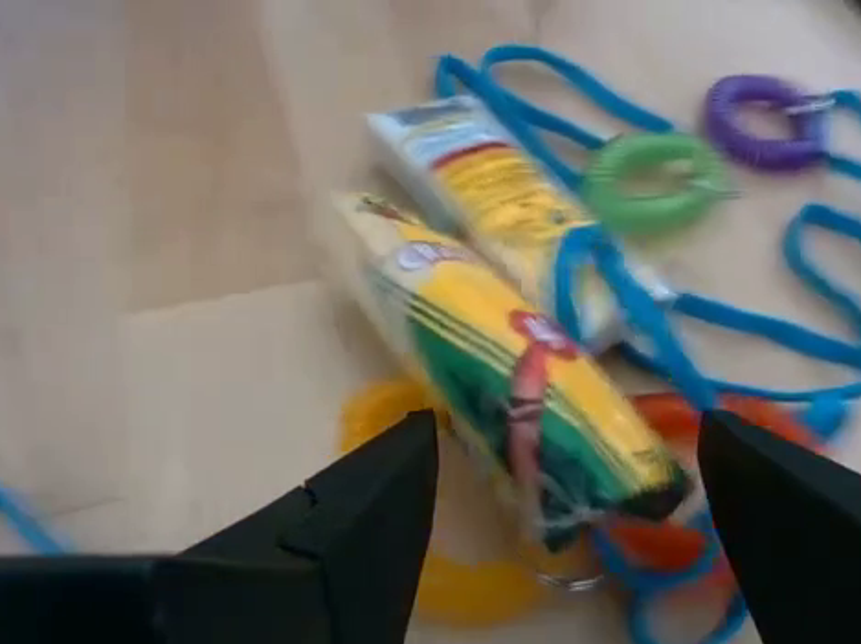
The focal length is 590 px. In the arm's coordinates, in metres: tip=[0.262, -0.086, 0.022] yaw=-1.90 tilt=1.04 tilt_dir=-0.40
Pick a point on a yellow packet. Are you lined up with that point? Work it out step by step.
Yellow packet: at (516, 413)
Where the gripper would land, going straight down: (566, 433)
Offset right in the image ~ -0.010 m
Offset up in the image ~ 0.000 m
Image right, in the arm's axes = (cos(yaw), sin(yaw)) = (cos(-1.90), sin(-1.90)) = (-0.323, -0.946)
Image up, in the arm's axes = (-sin(yaw), cos(yaw)) = (0.946, -0.323)
Move = offset right * image right + offset up * image up = -0.010 * (-0.323, -0.946) + 0.000 * (0.946, -0.323) = (0.003, 0.009) m
Target = tip + move = (0.262, -0.086) + (0.003, 0.009) = (0.265, -0.077) m
Length of the move = sqrt(0.003**2 + 0.009**2) = 0.009 m
Lined up (within 0.02 m)? 0.009 < 0.02, so yes
